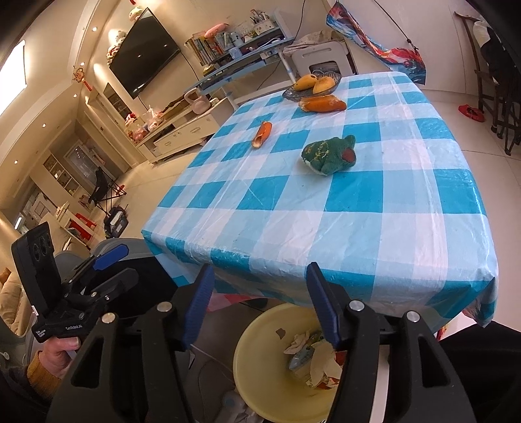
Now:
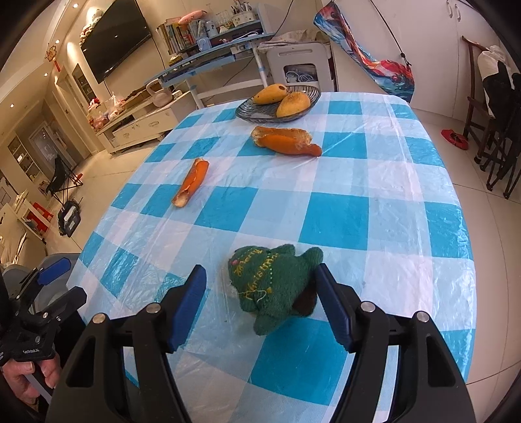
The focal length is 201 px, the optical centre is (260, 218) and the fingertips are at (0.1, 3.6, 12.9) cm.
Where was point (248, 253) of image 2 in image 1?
[313, 143]
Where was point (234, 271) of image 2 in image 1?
[306, 152]
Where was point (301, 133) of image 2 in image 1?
[332, 97]
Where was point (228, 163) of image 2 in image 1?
[286, 123]
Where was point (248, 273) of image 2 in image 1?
[315, 149]
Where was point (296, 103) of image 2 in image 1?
[325, 83]
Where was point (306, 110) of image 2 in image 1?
[333, 87]
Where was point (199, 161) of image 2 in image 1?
[265, 122]
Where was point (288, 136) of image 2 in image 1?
[323, 100]
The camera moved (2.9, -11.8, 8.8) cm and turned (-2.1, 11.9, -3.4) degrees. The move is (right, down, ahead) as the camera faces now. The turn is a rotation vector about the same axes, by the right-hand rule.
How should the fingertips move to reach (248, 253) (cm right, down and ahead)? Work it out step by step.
Same point in image 1: (313, 143)
Lens distortion: small
With the camera's turn undone = (313, 143) rotated by (2.1, -11.9, 3.4) degrees = (275, 139)
Disparity in y = 139 − 253 = -114 px
Pixels from centre = 139 − 218 = -79 px
Depth = (focal length × move down − pixels from centre × move ahead) / disparity = (201 × (-11.8) − (-79) × 8.8) / (-114) = (-2371.8 − (-695.2)) / (-114) = -1676.6 / (-114) = 14.7 cm
Right of the camera = (x − centre x) × depth / focal length = (248 − 260) × 14.7 / 201 = -0.9 cm
Down from the camera = (y − centre y) × depth / focal length = (253 − 218) × 14.7 / 201 = 2.6 cm
From the fingertips = (right, down, depth) − fingertips = (-0.9, 2.6, 14.7) − (0.1, 3.6, 12.9) = (-1.0, -1.0, 1.8) cm
Is that point where the fingertips would close? no
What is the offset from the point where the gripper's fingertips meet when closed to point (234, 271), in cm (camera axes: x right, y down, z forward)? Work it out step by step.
Same point in image 1: (306, 152)
Lens distortion: small
With the camera's turn undone = (306, 152) rotated by (2.1, -11.9, 3.4) degrees = (268, 147)
Disparity in y = 147 − 271 = -124 px
Pixels from centre = 147 − 218 = -71 px
Depth = (focal length × move down − pixels from centre × move ahead) / disparity = (201 × (-11.8) − (-71) × 8.8) / (-124) = (-2371.8 − (-624.8)) / (-124) = -1747 / (-124) = 14.1 cm
Right of the camera = (x − centre x) × depth / focal length = (234 − 260) × 14.1 / 201 = -1.8 cm
Down from the camera = (y − centre y) × depth / focal length = (271 − 218) × 14.1 / 201 = 3.7 cm
From the fingertips = (right, down, depth) − fingertips = (-1.8, 3.7, 14.1) − (0.1, 3.6, 12.9) = (-1.9, 0.1, 1.2) cm
Is that point where the fingertips would close? maybe
